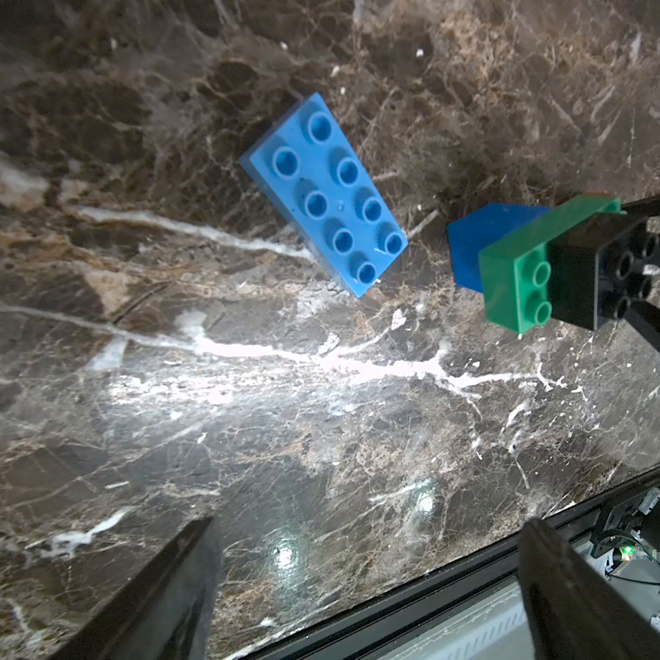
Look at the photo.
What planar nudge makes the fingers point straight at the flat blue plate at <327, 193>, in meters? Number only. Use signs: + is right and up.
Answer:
(-0.014, +0.069)
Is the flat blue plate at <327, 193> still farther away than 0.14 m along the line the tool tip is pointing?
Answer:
No
